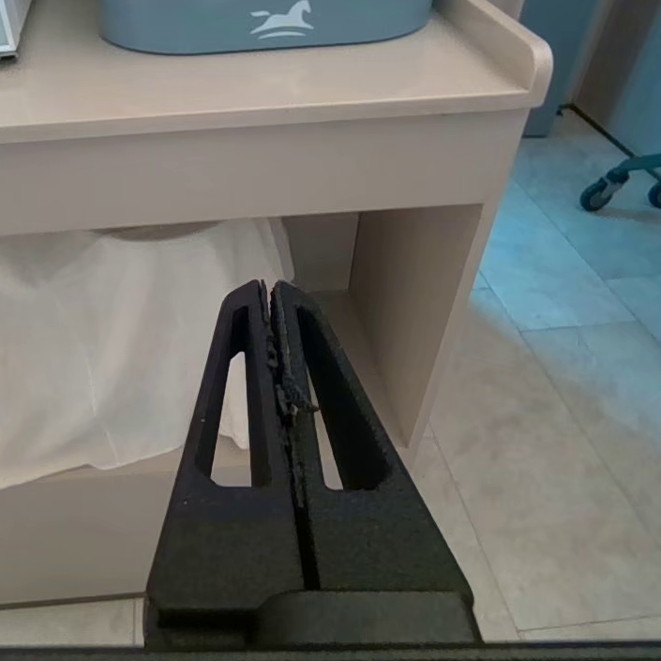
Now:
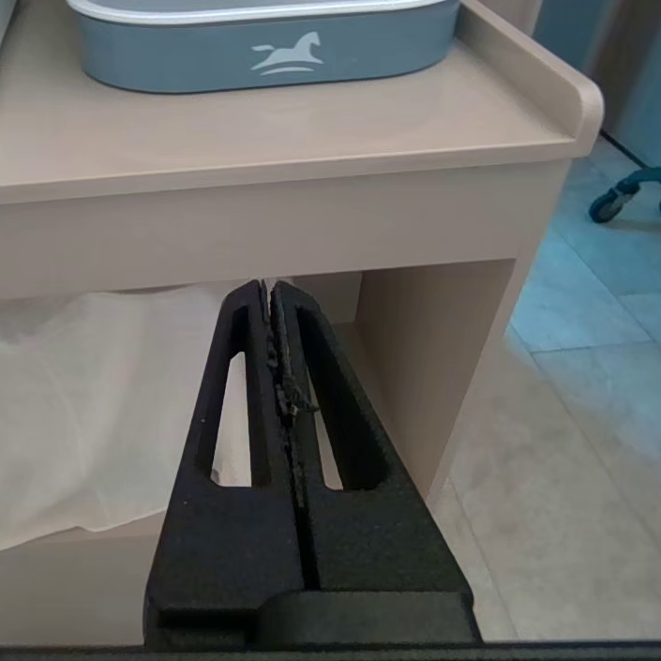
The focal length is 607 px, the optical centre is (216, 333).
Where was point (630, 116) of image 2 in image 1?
[621, 111]
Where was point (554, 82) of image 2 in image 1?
[513, 42]
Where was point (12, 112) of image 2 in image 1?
[40, 68]
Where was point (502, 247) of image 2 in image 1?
[470, 192]
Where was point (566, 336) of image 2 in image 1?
[554, 315]
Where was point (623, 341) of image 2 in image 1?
[608, 321]
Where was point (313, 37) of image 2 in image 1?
[305, 5]
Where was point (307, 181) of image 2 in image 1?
[296, 126]
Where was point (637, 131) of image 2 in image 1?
[627, 124]
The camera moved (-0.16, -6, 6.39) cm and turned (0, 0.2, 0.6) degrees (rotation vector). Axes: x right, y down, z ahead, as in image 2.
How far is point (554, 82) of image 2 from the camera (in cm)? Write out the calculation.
Same point in image 1: (513, 42)
Lens distortion: small
Corrected for the turn = (513, 42) rotated by (0, -0.2, -0.6) degrees = (507, 39)
Shift in x = 507 − 554 = -47 px
Pixels from centre = 507 − 216 = 291 px
Depth = (focal length × move right − pixels from centre × move ahead) ÷ shift = (607 × (-0.16) − 291 × 6.39) ÷ (-47) = (-97.12 − 1859.49) ÷ (-47) = -1956.61 ÷ (-47) = 41.6 cm
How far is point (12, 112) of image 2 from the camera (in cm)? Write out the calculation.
Same point in image 1: (40, 68)
Lens distortion: small
Corrected for the turn = (40, 68) rotated by (0, -0.2, -0.6) degrees = (35, 70)
Shift in y = 70 − 112 = -42 px
Pixels from centre = 70 − 333 = -263 px
Depth = (focal length × move down − pixels from centre × move ahead) ÷ shift = (607 × (-6) − (-263) × 6.39) ÷ (-42) = (-3642 − (-1680.57)) ÷ (-42) = -1961.43 ÷ (-42) = 46.7 cm
